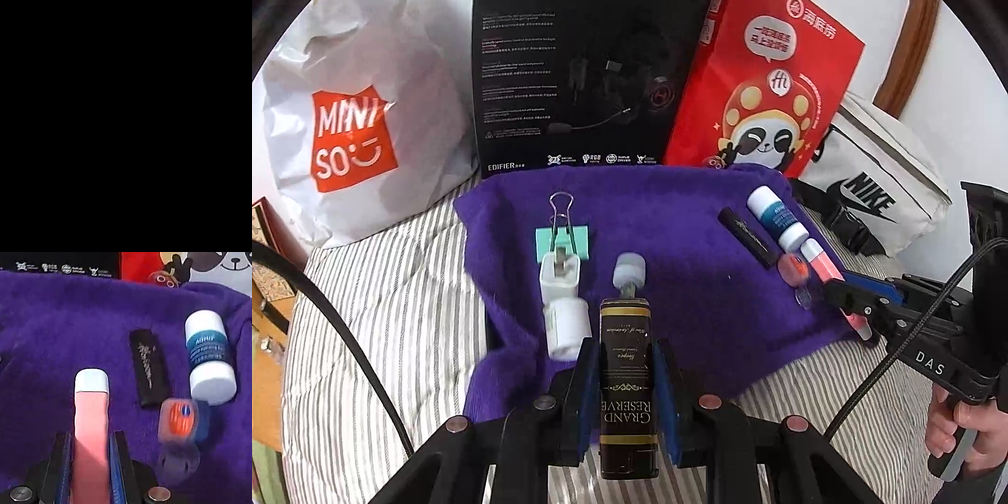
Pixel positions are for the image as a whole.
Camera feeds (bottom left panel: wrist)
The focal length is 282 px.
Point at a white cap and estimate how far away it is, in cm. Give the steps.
Location: (92, 381)
Opposite edges: (75, 380), (108, 381)
Size in pixels = √((108 − 75)² + (381 − 380)²) = 33 px
Physical size ≈ 1.6 cm
Distance from the camera = focal length × physical size / size in pixels = 282 × 1.6 / 33 = 13.7 cm
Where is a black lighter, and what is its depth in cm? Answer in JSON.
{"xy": [146, 368], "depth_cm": 22.2}
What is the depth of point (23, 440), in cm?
20.2
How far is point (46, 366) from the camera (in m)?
0.246
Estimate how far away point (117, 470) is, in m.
0.091
